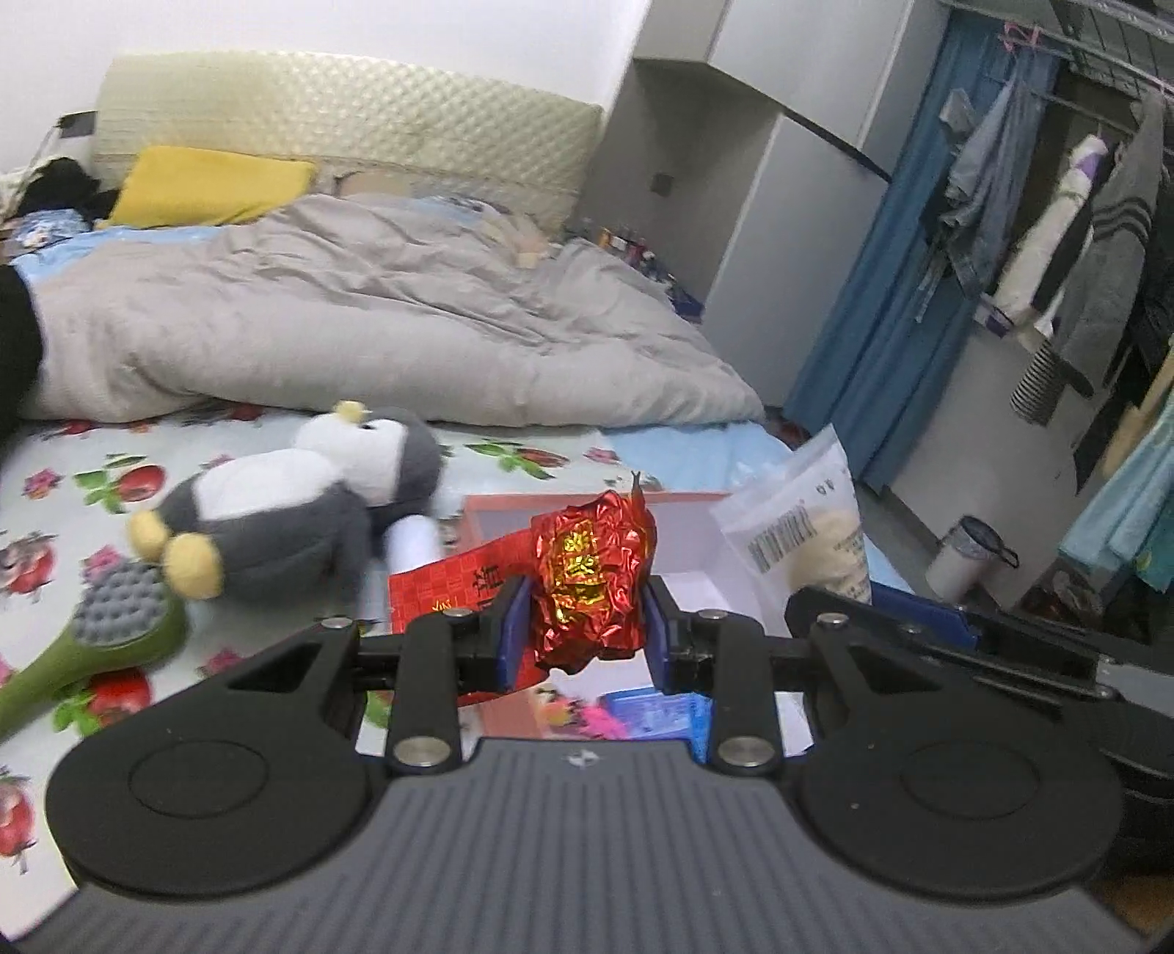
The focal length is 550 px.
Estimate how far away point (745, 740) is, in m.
0.063
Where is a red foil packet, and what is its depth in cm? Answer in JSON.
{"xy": [593, 551], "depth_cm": 15.4}
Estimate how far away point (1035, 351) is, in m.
1.165
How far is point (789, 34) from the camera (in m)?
1.312
